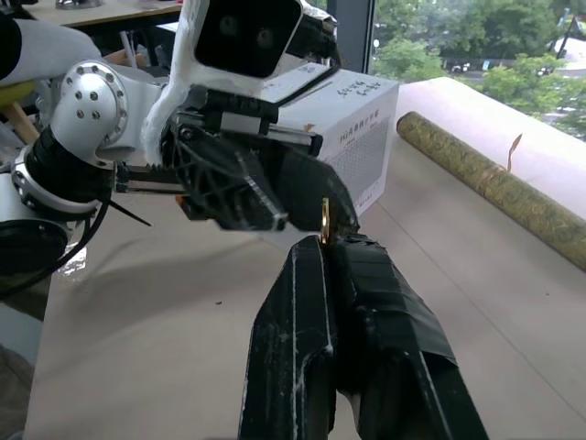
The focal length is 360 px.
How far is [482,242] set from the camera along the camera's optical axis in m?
0.38

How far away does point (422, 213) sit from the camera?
42.4cm

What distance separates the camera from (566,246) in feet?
1.16

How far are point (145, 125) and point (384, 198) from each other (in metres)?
0.33

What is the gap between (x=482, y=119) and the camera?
22.96 inches

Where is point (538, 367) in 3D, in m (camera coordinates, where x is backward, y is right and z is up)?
(-0.275, 0.193, -0.114)

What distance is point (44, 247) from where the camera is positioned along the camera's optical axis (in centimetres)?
27.4

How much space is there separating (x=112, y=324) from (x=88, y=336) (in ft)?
0.07

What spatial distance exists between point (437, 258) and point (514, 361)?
0.12m

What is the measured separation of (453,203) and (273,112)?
33.8 cm

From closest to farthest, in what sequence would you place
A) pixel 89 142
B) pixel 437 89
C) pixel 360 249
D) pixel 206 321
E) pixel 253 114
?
pixel 360 249, pixel 253 114, pixel 89 142, pixel 206 321, pixel 437 89

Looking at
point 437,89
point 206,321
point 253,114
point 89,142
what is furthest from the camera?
point 437,89

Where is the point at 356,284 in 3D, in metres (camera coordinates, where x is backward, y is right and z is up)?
(-0.068, 0.013, -0.012)

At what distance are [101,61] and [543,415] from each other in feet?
1.24

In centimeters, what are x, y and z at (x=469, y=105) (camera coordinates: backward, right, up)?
(-63.5, 32.0, 19.9)

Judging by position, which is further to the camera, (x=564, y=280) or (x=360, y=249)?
(x=564, y=280)

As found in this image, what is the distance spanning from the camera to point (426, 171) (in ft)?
1.60

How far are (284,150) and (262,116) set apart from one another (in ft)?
0.06

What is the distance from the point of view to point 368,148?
1.214ft

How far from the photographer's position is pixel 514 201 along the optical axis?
0.40 m

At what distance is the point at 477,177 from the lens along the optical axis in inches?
17.35

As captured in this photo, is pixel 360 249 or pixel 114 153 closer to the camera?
pixel 360 249
